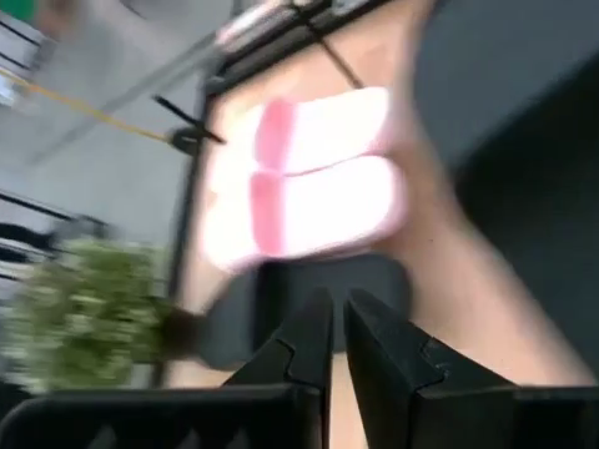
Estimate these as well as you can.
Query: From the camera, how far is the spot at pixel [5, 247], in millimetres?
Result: 2507 mm
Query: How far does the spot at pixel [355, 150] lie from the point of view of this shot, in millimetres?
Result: 379 mm
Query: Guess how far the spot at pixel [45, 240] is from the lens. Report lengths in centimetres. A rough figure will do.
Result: 282 cm
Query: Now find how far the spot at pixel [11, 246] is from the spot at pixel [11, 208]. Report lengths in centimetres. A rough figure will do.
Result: 63 cm
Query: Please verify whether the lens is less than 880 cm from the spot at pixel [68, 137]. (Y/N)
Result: Y
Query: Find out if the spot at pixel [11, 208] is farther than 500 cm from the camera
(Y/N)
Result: N
